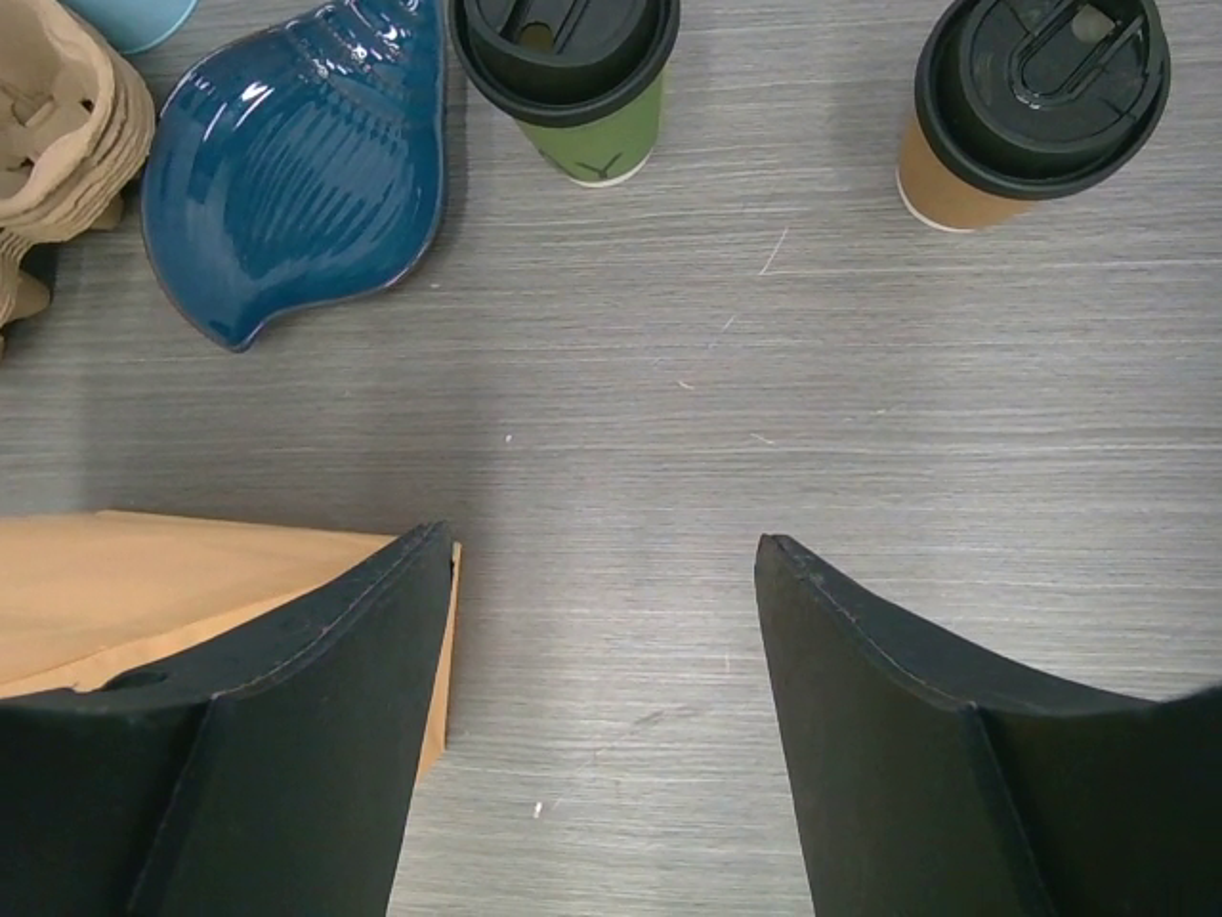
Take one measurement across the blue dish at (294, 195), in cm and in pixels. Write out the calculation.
True size ≈ 17.0 cm
Edge pixels: (145, 237), (444, 106)
Size in the image = √((444 - 145)² + (237 - 106)²) = 326 px
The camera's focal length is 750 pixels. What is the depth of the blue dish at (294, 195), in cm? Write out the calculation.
Distance from the camera = focal length · true size / size in the image = 750 · 17.0 / 326 = 39.1 cm
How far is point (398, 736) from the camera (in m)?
0.113
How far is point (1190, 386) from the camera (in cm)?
35.6
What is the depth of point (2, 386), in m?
0.426
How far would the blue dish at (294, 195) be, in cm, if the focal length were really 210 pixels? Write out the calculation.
Distance from the camera = focal length · true size / size in the image = 210 · 17.0 / 326 = 11.0 cm
